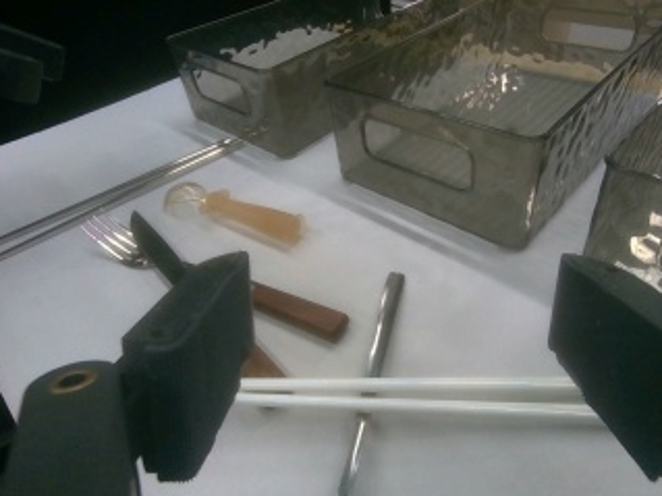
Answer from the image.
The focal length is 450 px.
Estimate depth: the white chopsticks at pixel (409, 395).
The white chopsticks at pixel (409, 395) sits about 8.2 inches away.
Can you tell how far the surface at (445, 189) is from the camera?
I'd say 10.7 inches.
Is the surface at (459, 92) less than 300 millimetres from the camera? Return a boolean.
false
